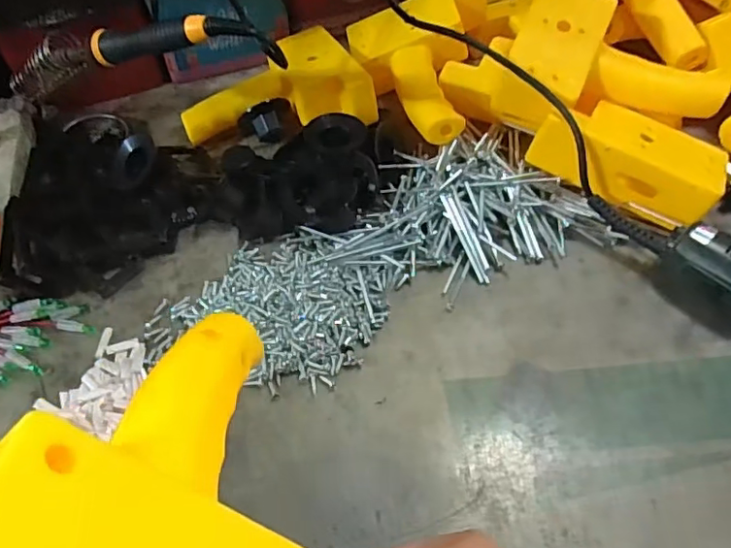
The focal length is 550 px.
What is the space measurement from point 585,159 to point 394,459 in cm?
24.4

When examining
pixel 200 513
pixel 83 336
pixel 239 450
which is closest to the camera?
pixel 200 513

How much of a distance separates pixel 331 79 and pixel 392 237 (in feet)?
0.496

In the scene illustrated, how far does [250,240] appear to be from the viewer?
42.1 cm

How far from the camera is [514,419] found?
33.8 centimetres

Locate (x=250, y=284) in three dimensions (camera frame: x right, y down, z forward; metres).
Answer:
(-0.082, 0.008, 0.389)

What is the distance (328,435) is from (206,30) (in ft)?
0.854

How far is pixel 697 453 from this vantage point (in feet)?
1.085

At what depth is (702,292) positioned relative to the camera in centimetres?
37.6

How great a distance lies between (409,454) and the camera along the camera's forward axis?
1.073 ft

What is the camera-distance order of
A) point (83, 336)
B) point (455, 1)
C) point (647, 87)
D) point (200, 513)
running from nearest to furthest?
point (200, 513) < point (83, 336) < point (647, 87) < point (455, 1)

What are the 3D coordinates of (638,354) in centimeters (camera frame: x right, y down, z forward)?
(17.5, 5.2, 36.9)

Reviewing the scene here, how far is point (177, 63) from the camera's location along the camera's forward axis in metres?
0.530

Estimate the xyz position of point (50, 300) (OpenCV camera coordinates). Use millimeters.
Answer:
(-226, 19, 381)

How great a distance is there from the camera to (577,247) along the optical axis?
420 millimetres

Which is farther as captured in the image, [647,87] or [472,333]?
[647,87]

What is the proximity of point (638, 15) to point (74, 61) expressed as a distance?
462 millimetres

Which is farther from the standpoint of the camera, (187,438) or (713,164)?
(713,164)

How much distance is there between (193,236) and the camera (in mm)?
430

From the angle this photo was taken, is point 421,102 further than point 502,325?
Yes

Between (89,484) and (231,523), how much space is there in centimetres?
4.4

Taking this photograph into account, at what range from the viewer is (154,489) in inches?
5.56

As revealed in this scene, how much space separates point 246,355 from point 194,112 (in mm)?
317
